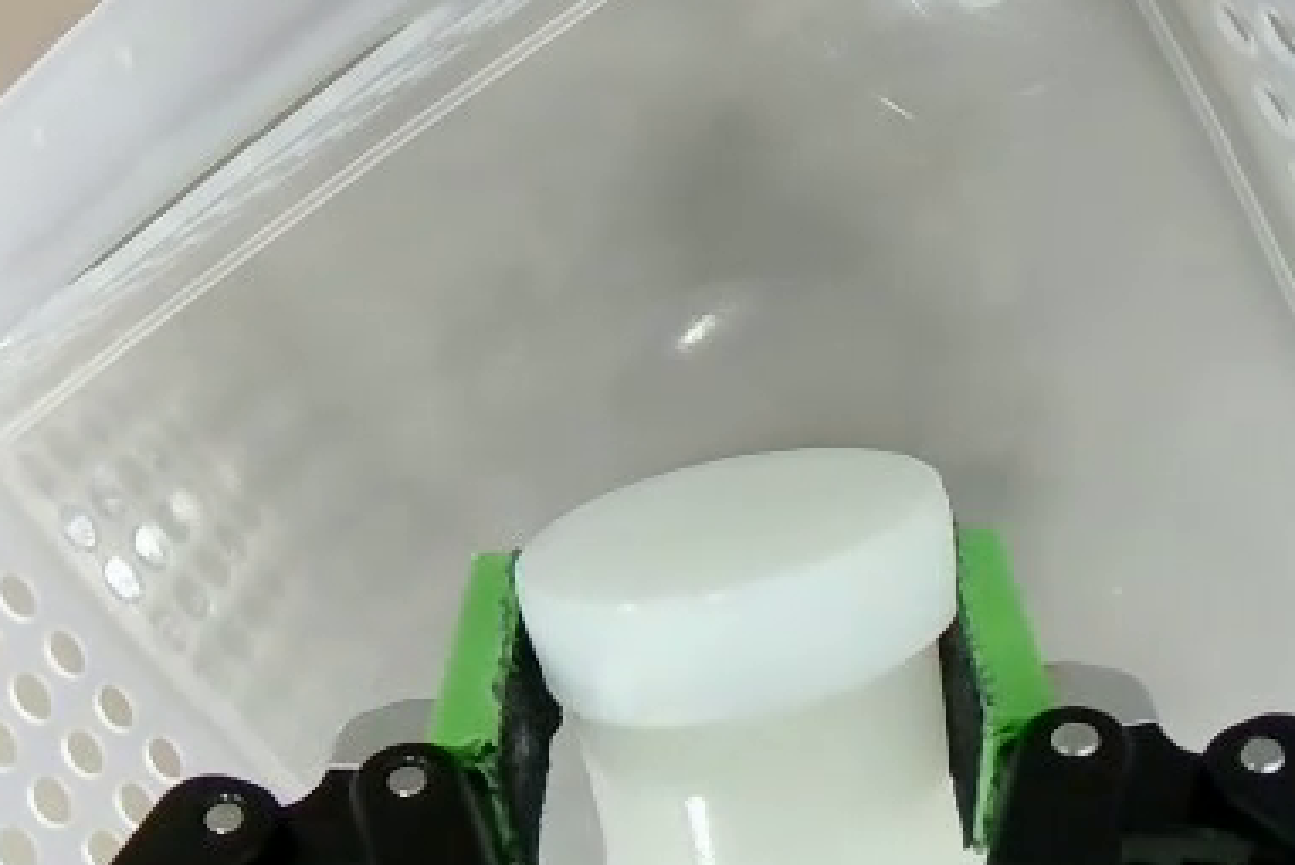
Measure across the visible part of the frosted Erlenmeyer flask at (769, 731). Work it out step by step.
Physical size ≈ 4.1 cm
Edges: (582, 753), (942, 712)
Size in pixels = √((942 − 582)² + (753 − 712)²) = 362 px
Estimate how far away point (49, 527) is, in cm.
17.5
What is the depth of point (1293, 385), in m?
0.165
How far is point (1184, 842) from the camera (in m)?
0.091
